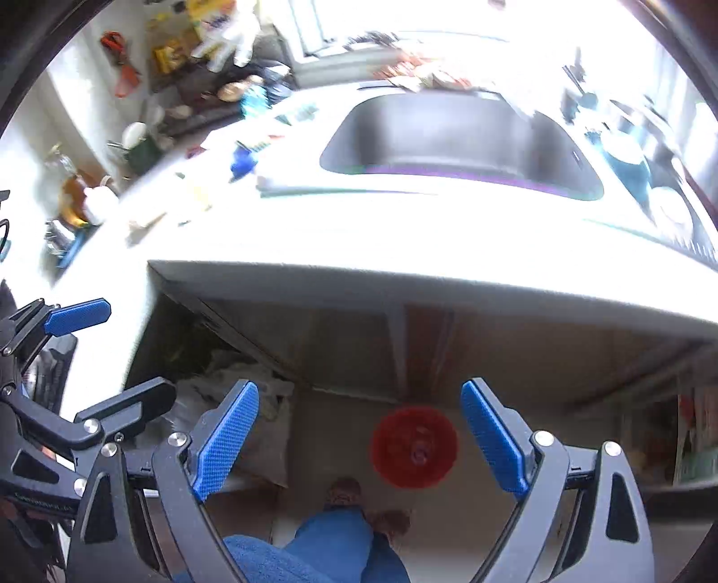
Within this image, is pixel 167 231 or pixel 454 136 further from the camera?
pixel 454 136

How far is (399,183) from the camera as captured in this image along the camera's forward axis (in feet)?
0.74

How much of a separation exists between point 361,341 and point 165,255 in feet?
0.94

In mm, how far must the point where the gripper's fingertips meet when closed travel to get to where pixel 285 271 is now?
124

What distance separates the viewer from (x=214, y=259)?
0.740 feet

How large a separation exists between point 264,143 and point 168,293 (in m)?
0.25

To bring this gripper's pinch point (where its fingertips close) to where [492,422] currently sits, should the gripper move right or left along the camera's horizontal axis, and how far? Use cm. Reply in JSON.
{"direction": "right", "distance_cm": 4.3}

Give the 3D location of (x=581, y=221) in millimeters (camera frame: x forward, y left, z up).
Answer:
(180, -201, 76)

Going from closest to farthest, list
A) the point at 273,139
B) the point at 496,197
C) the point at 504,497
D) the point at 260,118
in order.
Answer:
the point at 496,197
the point at 273,139
the point at 260,118
the point at 504,497

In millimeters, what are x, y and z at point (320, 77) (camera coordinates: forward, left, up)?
(475, 98, 537)

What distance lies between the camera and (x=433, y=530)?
0.59m

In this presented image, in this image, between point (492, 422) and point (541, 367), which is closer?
point (492, 422)

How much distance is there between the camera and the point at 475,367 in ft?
1.33

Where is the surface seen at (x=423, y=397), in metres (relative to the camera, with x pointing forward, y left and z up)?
(0.671, -0.161, -0.242)

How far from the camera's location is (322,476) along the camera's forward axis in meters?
0.73

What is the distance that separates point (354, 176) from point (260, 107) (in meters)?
0.33

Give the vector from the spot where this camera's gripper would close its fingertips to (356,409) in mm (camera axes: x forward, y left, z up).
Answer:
(695, 19, -298)

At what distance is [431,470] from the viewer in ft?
2.01

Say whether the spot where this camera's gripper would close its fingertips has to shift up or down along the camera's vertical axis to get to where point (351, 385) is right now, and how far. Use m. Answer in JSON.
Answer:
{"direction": "down", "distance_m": 0.183}

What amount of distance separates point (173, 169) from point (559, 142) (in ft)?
2.35

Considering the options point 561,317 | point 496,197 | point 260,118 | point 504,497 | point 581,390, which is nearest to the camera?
point 561,317

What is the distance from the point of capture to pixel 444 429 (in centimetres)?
60.8

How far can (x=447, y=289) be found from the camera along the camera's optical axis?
189 millimetres

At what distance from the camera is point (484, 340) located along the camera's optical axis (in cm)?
30.7

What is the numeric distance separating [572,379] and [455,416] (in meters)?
0.44

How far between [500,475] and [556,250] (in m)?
0.18
